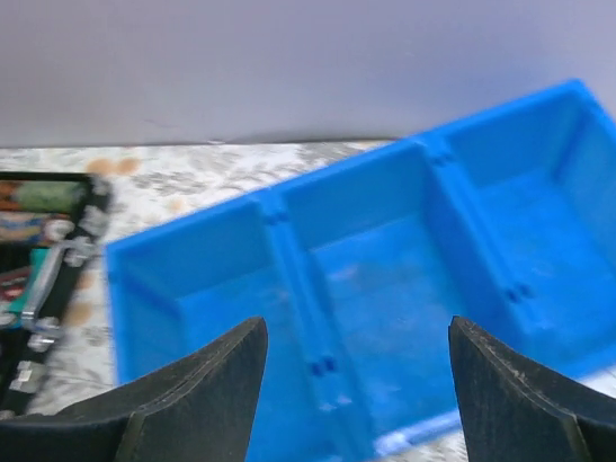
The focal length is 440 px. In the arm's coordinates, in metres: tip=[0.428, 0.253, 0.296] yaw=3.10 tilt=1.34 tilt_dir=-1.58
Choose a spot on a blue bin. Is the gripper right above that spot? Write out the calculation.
Blue bin: pixel (516, 216)
Where the gripper would land: (395, 425)
Offset right in the picture ≈ 0.134 m
Offset up in the picture ≈ 0.218 m
Picture right, in the arm's axes = (cos(yaw), sin(yaw)) = (cos(3.10), sin(3.10)) = (-0.999, 0.042)
Picture up, in the arm's axes = (-sin(yaw), cos(yaw)) = (-0.042, -0.999)
Move = offset right × picture right + offset up × picture up = 0.134 × (-0.999, 0.042) + 0.218 × (-0.042, -0.999) = (-0.143, -0.212) m
New position = tip + move = (0.428, 0.253) + (-0.143, -0.212) = (0.285, 0.041) m
Length of the move = √((-0.143)² + (-0.212)²) = 0.256 m
Lined up (within 0.02 m)? 0.256 ≥ 0.02, so no
